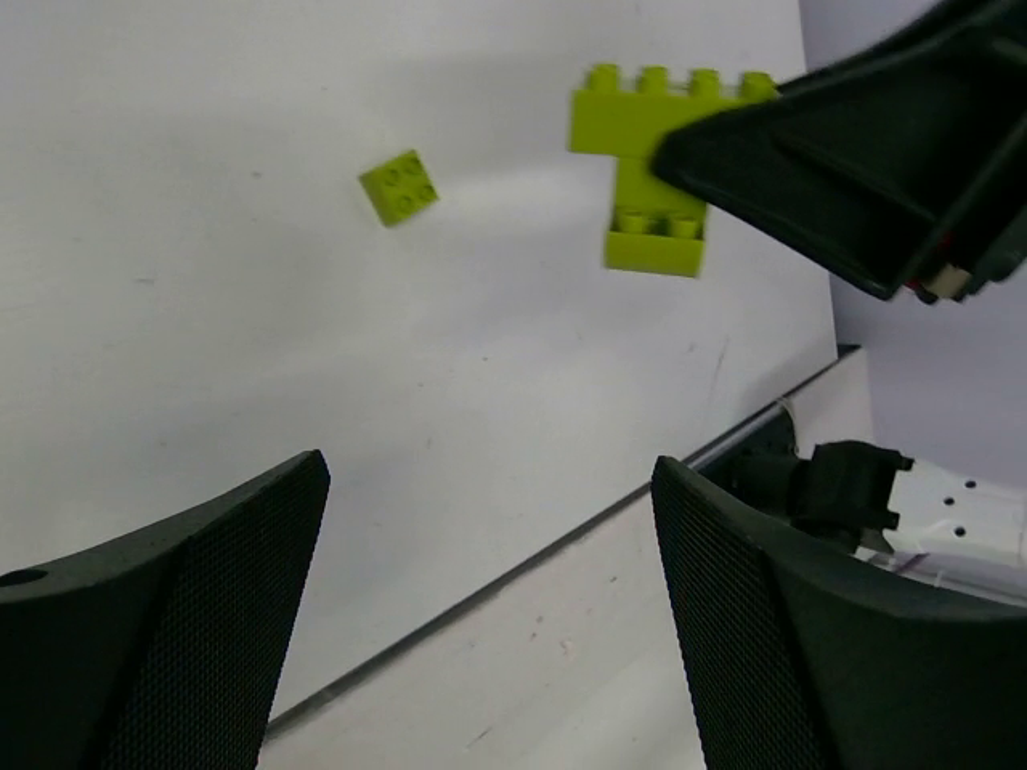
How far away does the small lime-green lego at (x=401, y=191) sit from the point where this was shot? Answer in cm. ~35.0 cm
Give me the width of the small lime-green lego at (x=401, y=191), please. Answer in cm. ~3.5 cm
